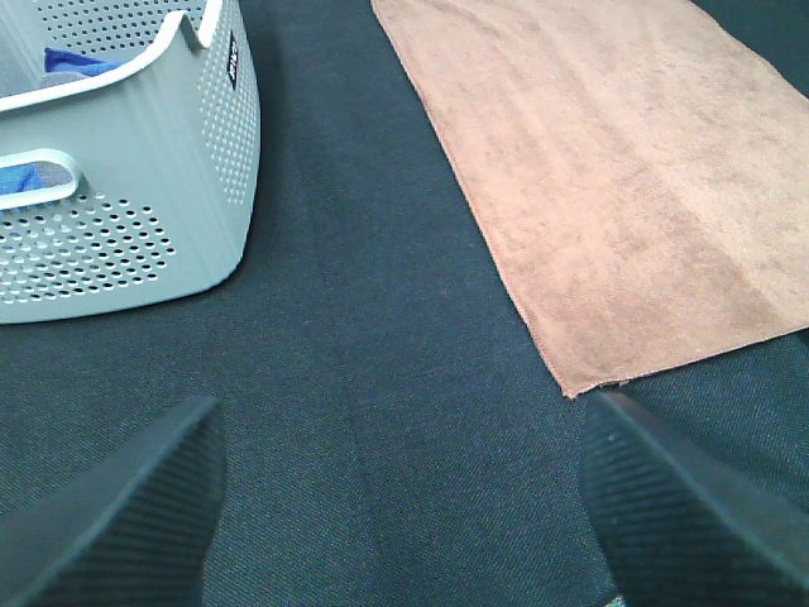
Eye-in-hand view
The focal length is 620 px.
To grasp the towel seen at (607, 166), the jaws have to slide right.
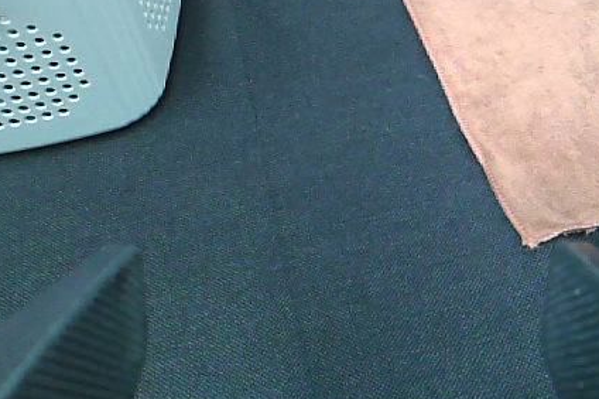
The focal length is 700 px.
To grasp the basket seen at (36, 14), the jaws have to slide left.
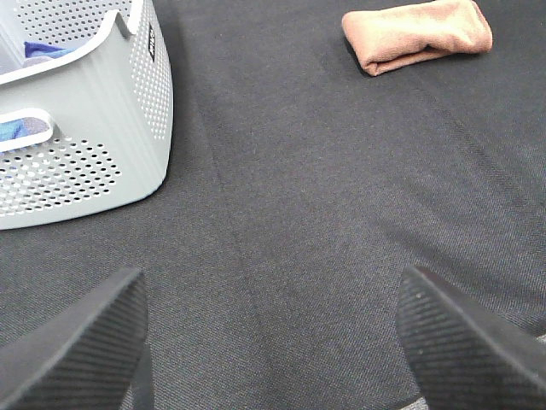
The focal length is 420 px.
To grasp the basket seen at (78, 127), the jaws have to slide left.
